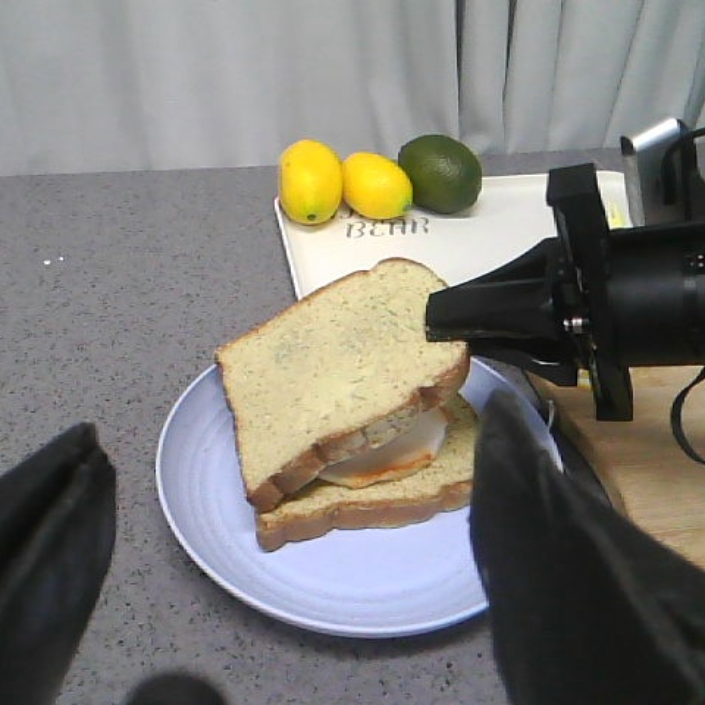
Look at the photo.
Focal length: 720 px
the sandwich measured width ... 12.7 cm
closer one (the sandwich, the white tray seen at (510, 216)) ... the sandwich
